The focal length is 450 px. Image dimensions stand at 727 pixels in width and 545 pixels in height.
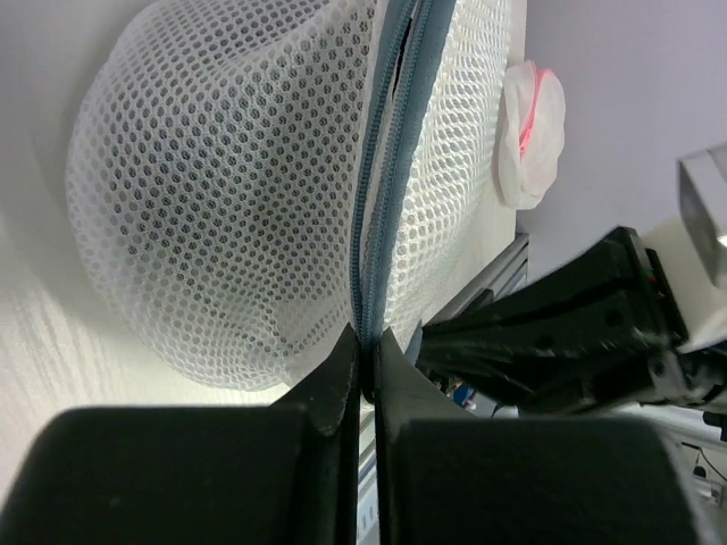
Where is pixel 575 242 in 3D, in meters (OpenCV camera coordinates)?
(0.334, -0.052, 0.720)

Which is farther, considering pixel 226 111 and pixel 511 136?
pixel 511 136

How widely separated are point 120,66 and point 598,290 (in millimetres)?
203

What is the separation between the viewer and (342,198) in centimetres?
13.6

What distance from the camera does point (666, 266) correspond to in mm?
197

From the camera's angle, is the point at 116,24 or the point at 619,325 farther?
the point at 619,325

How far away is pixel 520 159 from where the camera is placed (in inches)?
20.63

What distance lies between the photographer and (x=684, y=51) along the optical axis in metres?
0.557

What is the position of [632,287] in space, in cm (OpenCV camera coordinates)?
(11.5, 0.6, 19.4)

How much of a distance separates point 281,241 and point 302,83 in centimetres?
4.9

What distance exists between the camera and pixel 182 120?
12.7 centimetres

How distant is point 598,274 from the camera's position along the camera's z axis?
0.655 ft

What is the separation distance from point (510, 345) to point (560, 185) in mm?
564

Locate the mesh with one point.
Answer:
[228, 193]

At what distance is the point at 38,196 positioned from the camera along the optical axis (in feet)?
0.497

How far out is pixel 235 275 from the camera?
14.9cm

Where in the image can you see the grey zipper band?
(381, 170)

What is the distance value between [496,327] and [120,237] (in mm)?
169

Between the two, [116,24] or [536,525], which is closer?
[536,525]
